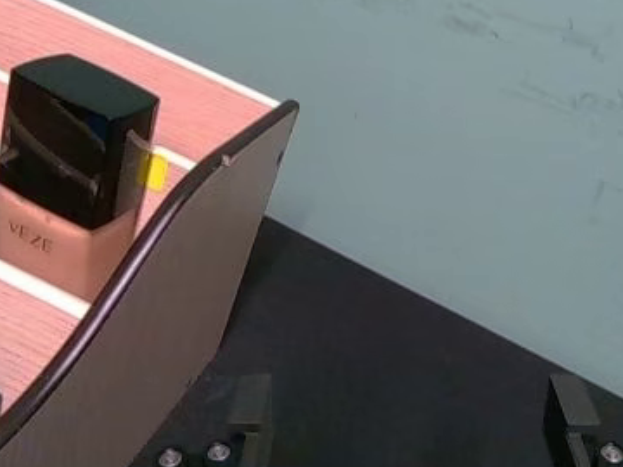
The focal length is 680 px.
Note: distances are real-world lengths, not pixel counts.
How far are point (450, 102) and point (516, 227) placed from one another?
90 millimetres

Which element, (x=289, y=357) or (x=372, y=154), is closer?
(x=289, y=357)

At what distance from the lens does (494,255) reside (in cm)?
43.7

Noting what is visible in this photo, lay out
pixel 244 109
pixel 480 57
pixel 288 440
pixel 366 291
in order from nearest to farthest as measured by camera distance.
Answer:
pixel 244 109 < pixel 288 440 < pixel 480 57 < pixel 366 291

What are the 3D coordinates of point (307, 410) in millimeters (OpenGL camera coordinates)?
(-1, -83, -330)

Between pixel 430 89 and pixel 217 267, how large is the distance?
0.672 ft

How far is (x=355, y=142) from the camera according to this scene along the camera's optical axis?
1.446 ft

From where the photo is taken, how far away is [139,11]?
18.12 inches

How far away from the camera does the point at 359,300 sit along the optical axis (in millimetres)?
412

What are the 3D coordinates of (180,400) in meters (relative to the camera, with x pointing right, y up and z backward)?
(-0.057, -0.073, -0.313)

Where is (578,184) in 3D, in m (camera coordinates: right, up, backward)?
(0.162, 0.030, -0.398)

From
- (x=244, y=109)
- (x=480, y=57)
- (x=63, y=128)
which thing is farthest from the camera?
(x=480, y=57)

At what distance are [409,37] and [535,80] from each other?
79 millimetres

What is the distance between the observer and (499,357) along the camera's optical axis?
0.407 m

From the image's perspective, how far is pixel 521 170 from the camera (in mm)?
408

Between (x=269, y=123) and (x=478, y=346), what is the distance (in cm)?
22.8

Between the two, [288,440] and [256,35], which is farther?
[256,35]

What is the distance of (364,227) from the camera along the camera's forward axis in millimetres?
464

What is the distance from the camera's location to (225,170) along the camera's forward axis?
0.217m

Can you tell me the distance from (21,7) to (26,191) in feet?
0.367

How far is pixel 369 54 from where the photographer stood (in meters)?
0.413

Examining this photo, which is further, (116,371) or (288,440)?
(288,440)

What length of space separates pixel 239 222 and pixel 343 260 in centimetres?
18.6
